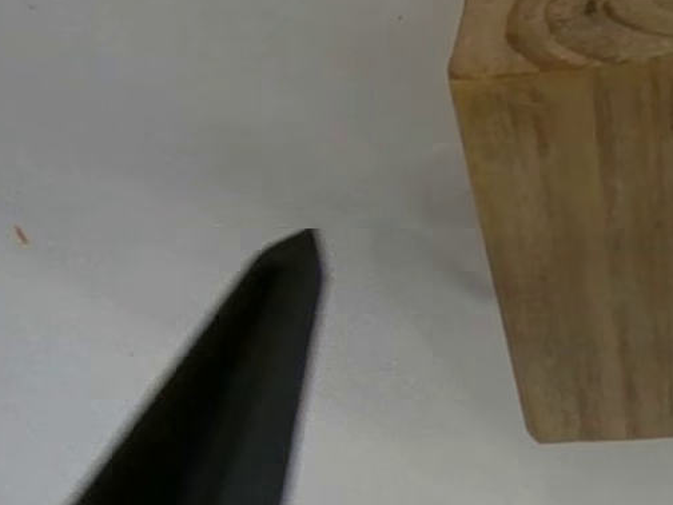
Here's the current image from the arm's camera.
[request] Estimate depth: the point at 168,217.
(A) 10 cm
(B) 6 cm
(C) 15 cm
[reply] C
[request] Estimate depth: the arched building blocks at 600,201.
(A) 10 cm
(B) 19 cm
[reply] A
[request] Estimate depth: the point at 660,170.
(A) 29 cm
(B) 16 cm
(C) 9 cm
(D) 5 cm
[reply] C
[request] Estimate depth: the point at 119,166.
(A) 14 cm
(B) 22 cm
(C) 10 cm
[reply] A
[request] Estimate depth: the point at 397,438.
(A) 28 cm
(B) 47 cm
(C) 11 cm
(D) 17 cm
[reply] D
